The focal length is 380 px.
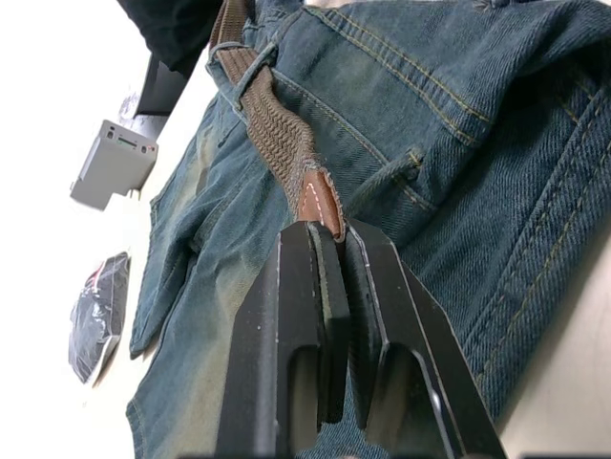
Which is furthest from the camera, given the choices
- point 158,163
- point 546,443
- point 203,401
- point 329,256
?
point 158,163

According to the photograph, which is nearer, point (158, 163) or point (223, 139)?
point (223, 139)

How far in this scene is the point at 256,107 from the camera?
7.47 inches

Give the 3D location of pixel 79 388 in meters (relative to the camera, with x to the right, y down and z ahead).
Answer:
(-0.329, 0.233, 0.547)

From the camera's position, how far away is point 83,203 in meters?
0.750

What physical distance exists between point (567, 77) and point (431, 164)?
0.047 meters

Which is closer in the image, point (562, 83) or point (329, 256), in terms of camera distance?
point (329, 256)

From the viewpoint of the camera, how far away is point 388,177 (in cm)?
14.0

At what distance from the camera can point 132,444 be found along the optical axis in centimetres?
34.4

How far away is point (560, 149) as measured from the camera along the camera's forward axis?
0.112 metres

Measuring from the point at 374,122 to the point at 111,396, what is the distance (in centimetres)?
46.0

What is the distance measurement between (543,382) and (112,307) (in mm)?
529

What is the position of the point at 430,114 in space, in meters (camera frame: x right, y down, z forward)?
(0.047, -0.043, 0.141)

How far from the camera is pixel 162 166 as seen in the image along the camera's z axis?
68.6 centimetres

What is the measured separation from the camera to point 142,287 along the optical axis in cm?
45.8

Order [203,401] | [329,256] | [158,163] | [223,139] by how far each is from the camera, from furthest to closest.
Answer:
1. [158,163]
2. [223,139]
3. [203,401]
4. [329,256]

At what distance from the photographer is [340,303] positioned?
0.212 ft

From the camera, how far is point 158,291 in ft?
1.124

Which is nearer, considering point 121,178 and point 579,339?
point 579,339

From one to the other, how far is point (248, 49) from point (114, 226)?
0.504m

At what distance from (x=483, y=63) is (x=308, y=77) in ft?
0.361

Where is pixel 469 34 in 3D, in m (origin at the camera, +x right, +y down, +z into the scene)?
(0.062, -0.074, 0.141)

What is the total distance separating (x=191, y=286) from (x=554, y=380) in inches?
10.17
